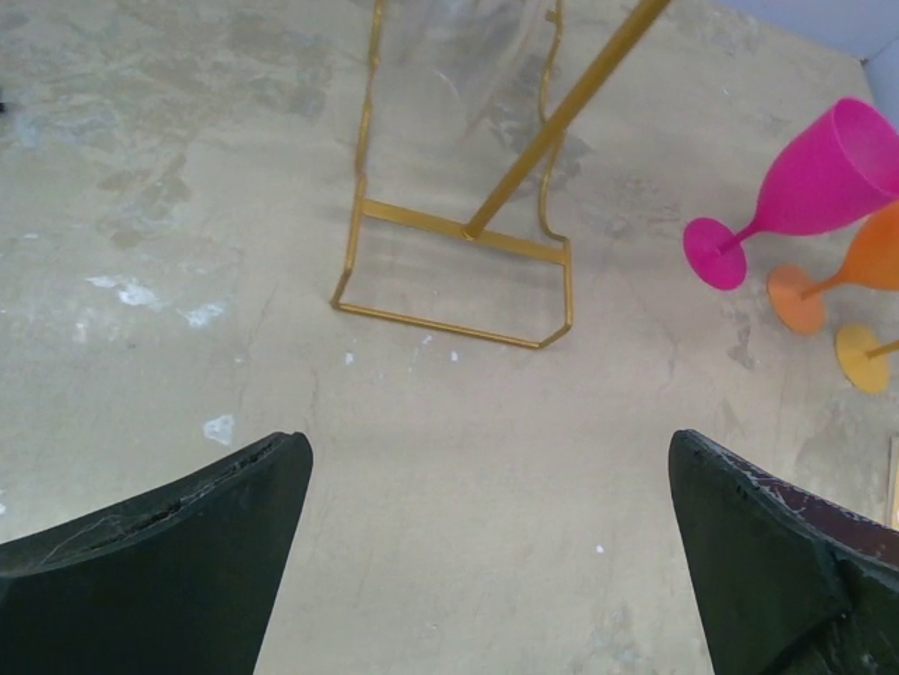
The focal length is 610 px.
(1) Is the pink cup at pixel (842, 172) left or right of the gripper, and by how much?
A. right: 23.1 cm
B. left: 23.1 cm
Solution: A
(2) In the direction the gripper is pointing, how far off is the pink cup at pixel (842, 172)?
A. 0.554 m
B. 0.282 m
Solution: B
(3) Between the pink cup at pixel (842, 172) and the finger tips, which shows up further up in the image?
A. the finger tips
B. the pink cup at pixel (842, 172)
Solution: B
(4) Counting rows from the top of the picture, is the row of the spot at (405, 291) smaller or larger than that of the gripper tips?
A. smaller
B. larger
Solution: A
